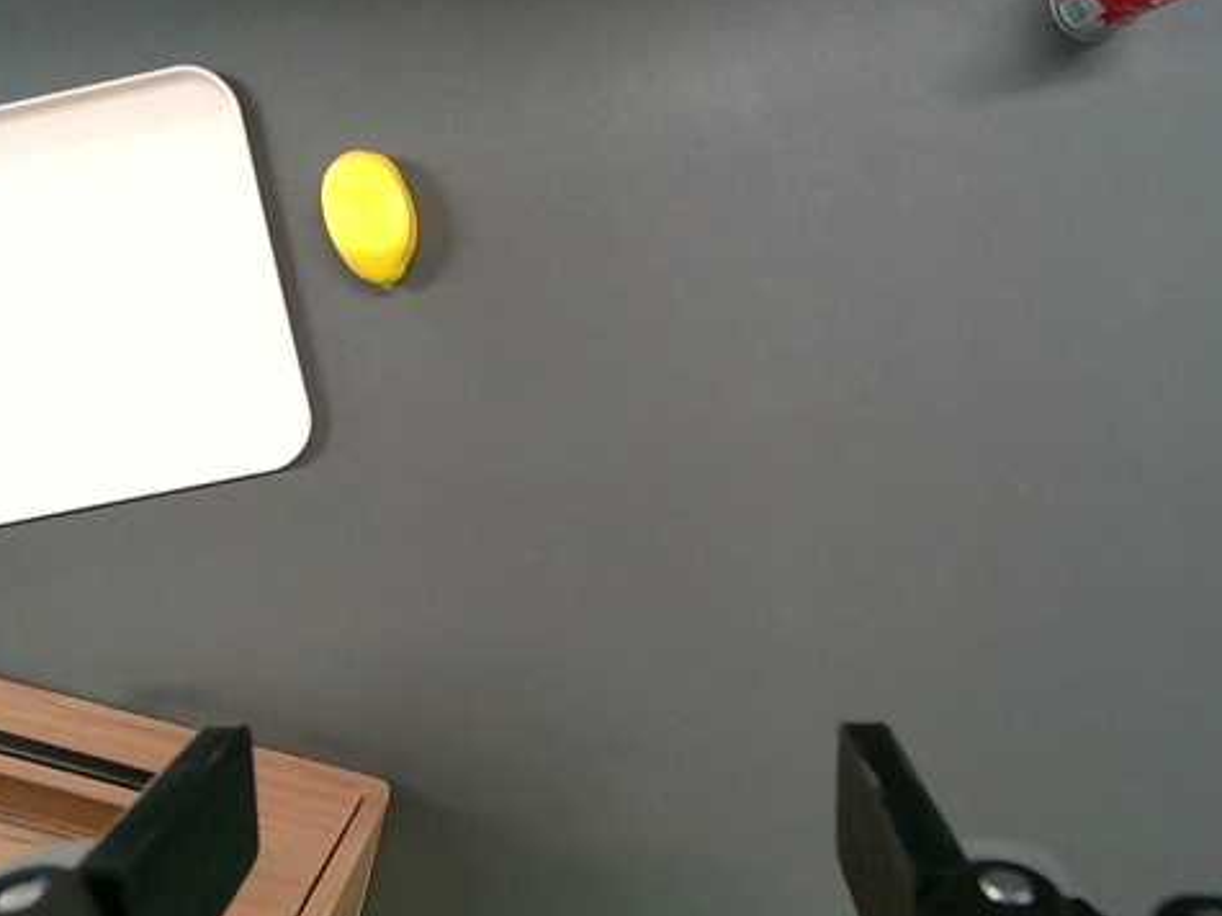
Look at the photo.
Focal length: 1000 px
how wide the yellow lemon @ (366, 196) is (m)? 0.053 m
